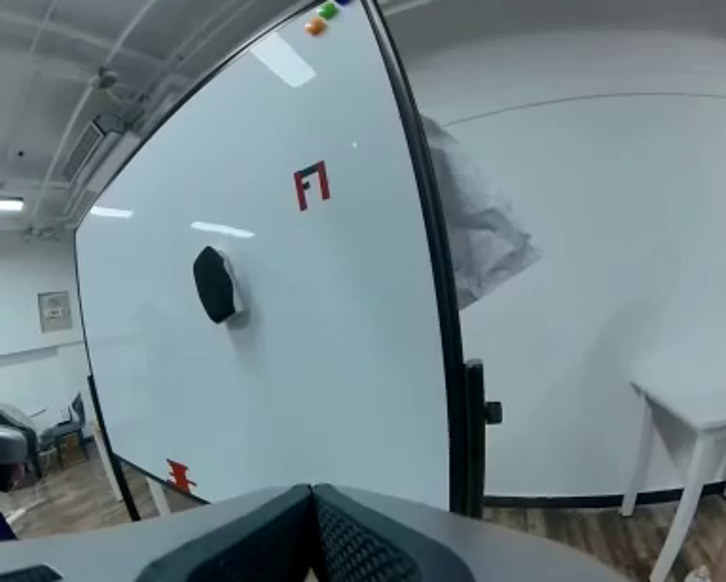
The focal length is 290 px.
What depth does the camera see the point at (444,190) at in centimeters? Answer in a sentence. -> In this image, the depth of the point at (444,190) is roughly 33.7 centimeters.
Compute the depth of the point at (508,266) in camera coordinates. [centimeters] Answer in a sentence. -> Looking through the camera, the point at (508,266) is about 32.8 centimeters away.
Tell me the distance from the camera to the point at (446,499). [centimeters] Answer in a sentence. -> From where the picture was taken, the point at (446,499) is about 29.6 centimeters away.
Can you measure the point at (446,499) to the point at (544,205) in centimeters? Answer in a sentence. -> From the point at (446,499) to the point at (544,205) it is 125.1 centimeters.
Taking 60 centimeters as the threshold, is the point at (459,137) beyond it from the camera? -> Yes
